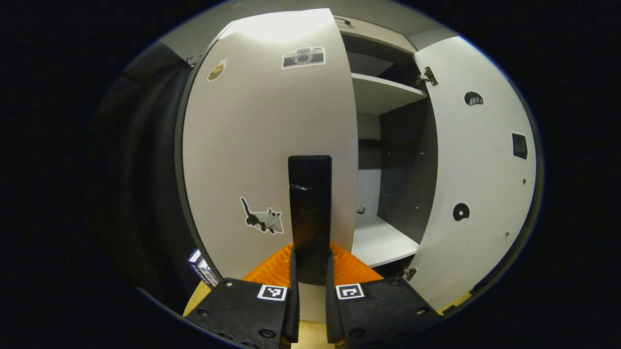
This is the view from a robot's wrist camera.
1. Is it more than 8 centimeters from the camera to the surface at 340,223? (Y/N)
Y.
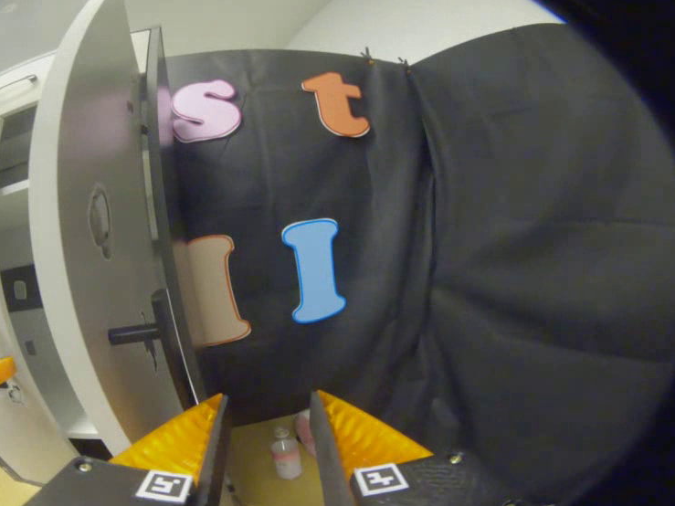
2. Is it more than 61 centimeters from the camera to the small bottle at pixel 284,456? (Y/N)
N.
